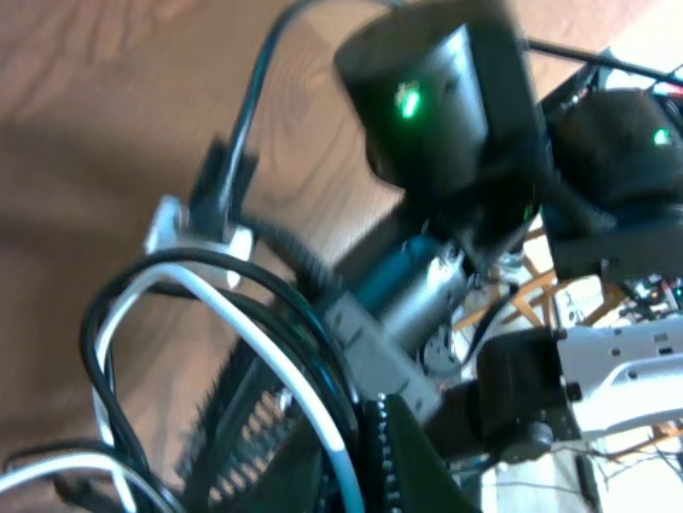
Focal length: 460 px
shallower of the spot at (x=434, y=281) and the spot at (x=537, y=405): the spot at (x=434, y=281)
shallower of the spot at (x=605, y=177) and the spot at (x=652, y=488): the spot at (x=605, y=177)
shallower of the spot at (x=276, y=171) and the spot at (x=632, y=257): the spot at (x=632, y=257)
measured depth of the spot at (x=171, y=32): 0.499 metres
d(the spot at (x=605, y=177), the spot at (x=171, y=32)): 0.475 metres
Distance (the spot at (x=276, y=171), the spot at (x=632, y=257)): 0.382 metres
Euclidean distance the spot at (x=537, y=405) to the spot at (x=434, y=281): 0.184 metres
